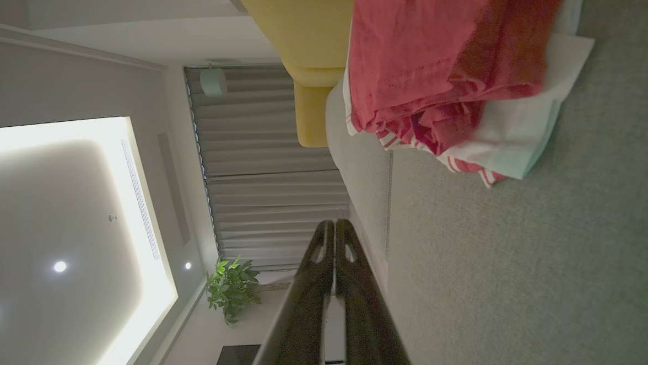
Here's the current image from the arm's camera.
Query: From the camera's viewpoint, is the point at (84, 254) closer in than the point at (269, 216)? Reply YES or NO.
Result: YES
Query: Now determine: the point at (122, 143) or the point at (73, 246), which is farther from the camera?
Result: Looks like the point at (122, 143).
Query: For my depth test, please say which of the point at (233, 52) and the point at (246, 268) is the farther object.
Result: The point at (246, 268) sits farther back.
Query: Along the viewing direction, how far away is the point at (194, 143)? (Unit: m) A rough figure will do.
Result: Depth: 3.6m.
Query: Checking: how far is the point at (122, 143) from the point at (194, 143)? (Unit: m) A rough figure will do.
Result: Around 1.0m.
